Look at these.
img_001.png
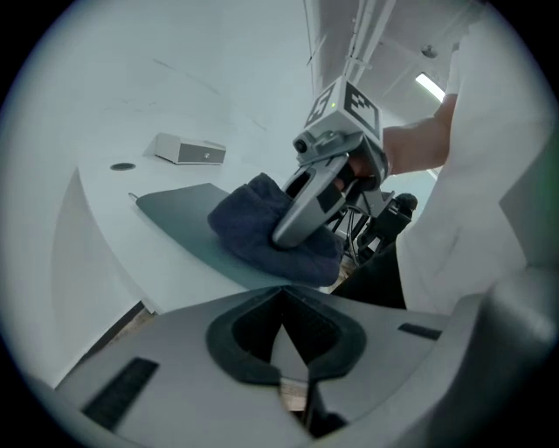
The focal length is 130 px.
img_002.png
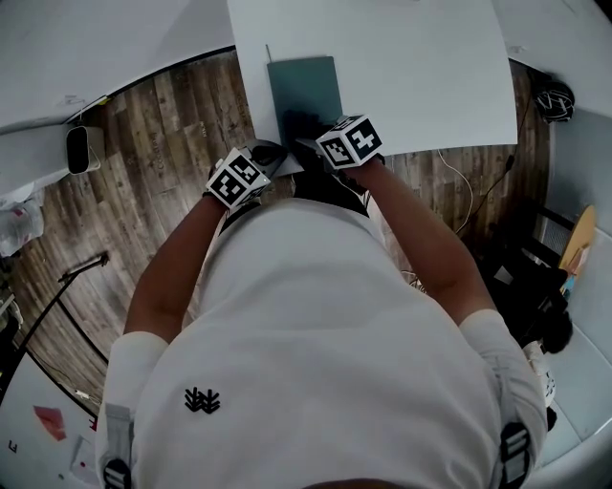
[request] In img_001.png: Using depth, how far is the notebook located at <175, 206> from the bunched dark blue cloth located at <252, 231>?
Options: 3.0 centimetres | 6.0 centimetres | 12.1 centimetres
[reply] 12.1 centimetres
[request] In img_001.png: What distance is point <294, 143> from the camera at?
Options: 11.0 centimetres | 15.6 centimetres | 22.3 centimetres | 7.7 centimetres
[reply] 15.6 centimetres
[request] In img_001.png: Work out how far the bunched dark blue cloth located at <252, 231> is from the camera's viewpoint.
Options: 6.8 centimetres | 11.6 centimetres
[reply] 11.6 centimetres
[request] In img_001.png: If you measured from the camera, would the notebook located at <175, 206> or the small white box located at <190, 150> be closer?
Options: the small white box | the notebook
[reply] the notebook
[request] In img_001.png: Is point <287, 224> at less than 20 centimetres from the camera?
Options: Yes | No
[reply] Yes
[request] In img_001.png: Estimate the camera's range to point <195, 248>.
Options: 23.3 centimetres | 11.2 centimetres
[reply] 11.2 centimetres
